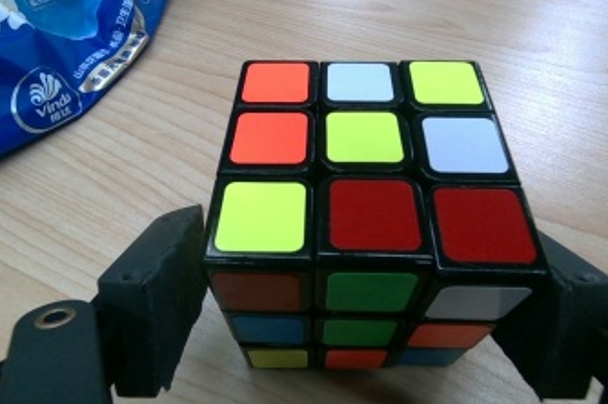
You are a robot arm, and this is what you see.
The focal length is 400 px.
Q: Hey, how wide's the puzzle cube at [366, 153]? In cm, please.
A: 4.9
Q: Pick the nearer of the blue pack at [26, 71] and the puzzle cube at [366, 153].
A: puzzle cube
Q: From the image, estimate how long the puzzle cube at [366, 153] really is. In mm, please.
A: 73
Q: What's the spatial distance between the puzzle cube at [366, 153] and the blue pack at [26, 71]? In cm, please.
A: 14.9
